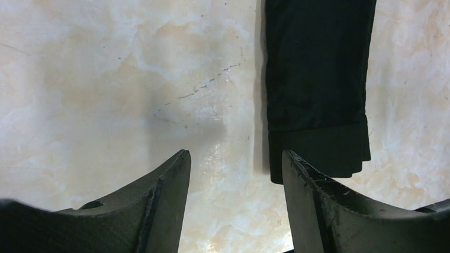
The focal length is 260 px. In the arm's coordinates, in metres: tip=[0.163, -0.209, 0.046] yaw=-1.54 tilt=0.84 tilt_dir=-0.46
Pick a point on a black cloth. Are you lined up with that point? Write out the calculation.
Black cloth: at (319, 12)
Where the gripper would land if it went straight down: (212, 144)
Offset right in the image ≈ 0.072 m
Offset up in the image ≈ 0.092 m
Image right, in the arm's axes = (cos(yaw), sin(yaw)) = (cos(-1.54), sin(-1.54)) = (0.031, -1.000)
Image up, in the arm's axes = (-sin(yaw), cos(yaw)) = (1.000, 0.031)
Move = offset right × image right + offset up × image up = 0.072 × (0.031, -1.000) + 0.092 × (1.000, 0.031) = (0.094, -0.069) m
Goal = tip + move = (0.163, -0.209) + (0.094, -0.069) = (0.257, -0.278) m
Length of the move = √(0.094² + (-0.069)²) = 0.117 m
Lined up (within 0.02 m)? 0.117 ≥ 0.02, so no
